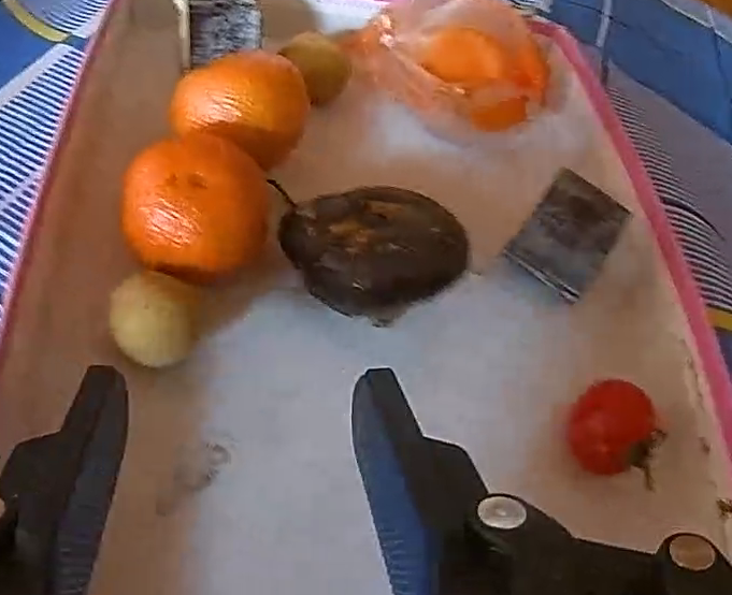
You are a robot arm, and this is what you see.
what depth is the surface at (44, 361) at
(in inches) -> ~5.8 inches
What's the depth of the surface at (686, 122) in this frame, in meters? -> ~0.312 meters
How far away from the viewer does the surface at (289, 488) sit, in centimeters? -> ~15.3 centimeters
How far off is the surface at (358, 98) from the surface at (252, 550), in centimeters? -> ~16.8 centimeters
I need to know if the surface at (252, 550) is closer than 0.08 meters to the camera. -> no
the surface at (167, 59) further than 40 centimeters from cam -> no
